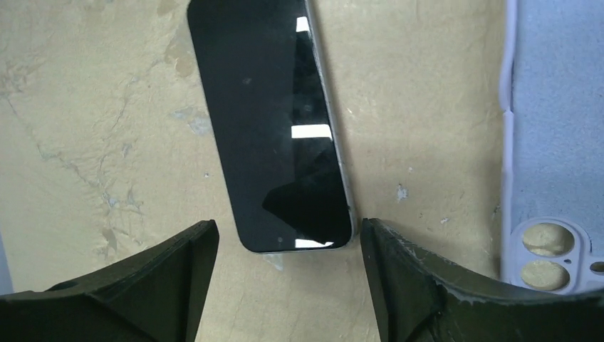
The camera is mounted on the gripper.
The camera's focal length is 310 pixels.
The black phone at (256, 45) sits 9 cm from the gripper's fingertips.
